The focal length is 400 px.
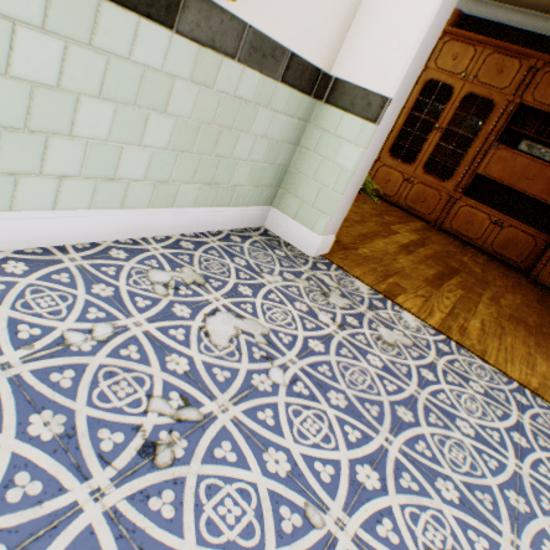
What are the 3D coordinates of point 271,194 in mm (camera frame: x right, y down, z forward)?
(-30, -583, 2801)

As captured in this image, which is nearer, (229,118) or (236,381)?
(236,381)

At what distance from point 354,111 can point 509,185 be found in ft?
13.6

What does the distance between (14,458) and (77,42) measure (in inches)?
48.5

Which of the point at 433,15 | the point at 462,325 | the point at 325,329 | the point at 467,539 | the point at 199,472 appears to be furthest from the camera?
the point at 462,325

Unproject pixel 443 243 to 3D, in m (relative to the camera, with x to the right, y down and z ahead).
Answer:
(2.23, -0.43, 5.37)

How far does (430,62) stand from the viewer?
580 centimetres

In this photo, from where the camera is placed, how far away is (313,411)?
144 centimetres

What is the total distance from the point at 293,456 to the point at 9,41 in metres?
1.49

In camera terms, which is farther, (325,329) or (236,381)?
(325,329)

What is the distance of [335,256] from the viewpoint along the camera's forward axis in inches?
120

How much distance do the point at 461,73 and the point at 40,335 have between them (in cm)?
636

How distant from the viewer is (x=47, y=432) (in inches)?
37.9

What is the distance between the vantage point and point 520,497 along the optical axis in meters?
1.53

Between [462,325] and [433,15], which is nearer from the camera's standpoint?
[433,15]

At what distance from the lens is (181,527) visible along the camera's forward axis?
92 cm

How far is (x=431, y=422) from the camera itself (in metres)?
1.69

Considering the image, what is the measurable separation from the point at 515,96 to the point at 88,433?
20.9 feet

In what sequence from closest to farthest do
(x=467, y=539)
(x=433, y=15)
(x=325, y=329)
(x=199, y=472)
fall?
1. (x=199, y=472)
2. (x=467, y=539)
3. (x=325, y=329)
4. (x=433, y=15)

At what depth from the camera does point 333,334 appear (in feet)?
6.48

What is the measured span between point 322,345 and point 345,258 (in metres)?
1.37

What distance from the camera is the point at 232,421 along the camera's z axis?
124cm

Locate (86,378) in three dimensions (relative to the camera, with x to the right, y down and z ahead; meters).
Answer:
(-0.54, 0.29, 1.14)
